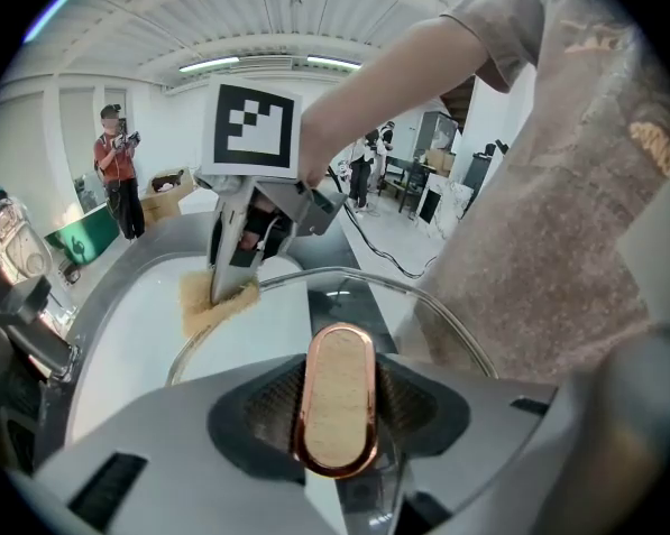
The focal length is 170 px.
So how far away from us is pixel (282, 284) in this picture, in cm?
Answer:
It's about 21.0 centimetres away.
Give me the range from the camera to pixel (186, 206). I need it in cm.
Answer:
About 89.7 centimetres.
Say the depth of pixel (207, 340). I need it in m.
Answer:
I'd estimate 0.141 metres.
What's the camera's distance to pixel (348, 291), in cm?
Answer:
About 21.6 centimetres.
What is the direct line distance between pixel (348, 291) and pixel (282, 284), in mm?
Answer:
Straight line: 85 millimetres.
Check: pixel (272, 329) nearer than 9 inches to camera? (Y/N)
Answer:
Y.
